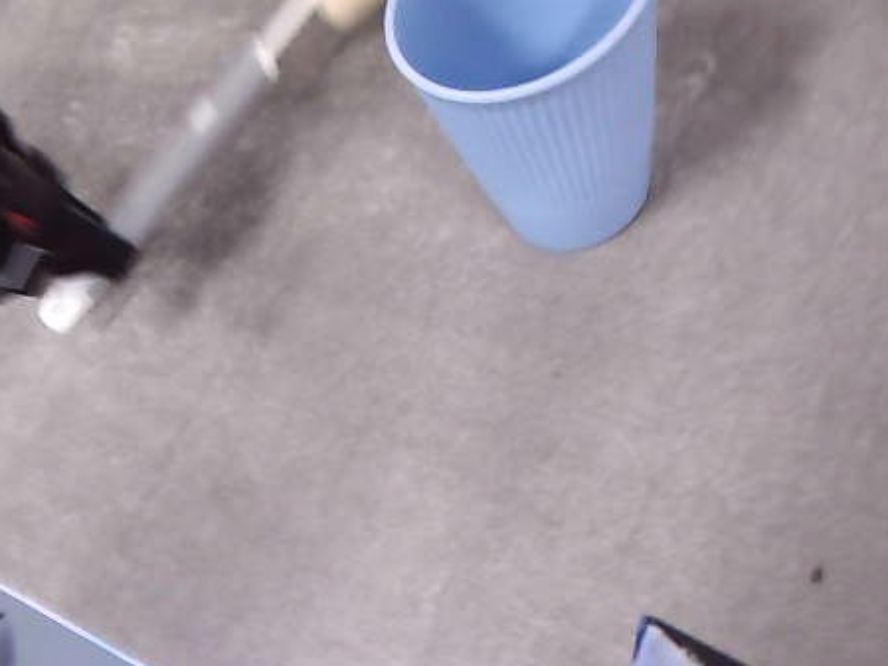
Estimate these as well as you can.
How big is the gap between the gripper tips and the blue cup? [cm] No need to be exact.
20 centimetres
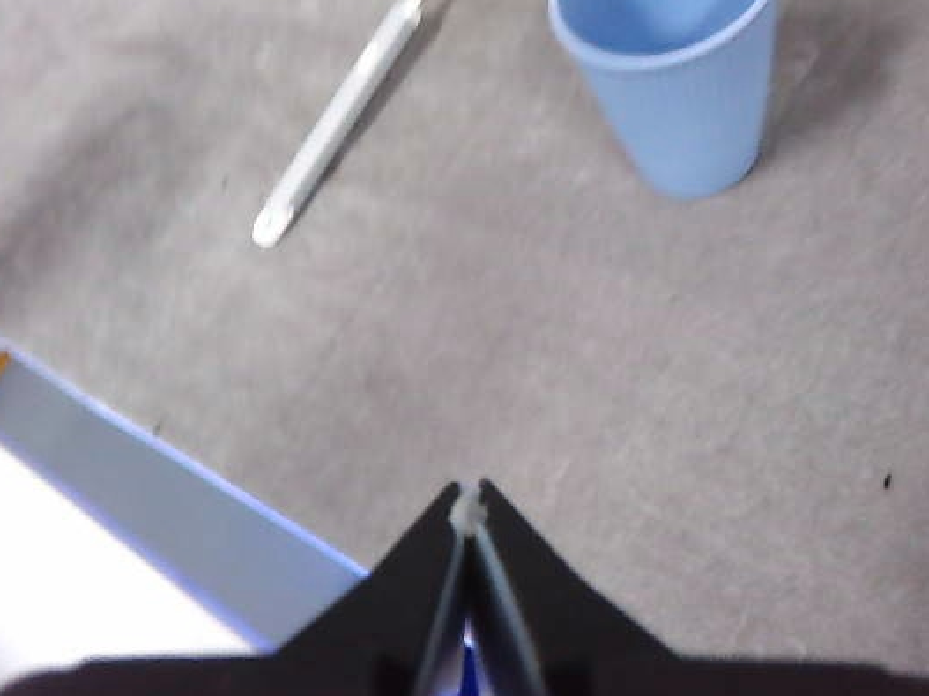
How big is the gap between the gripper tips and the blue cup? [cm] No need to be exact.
27 centimetres
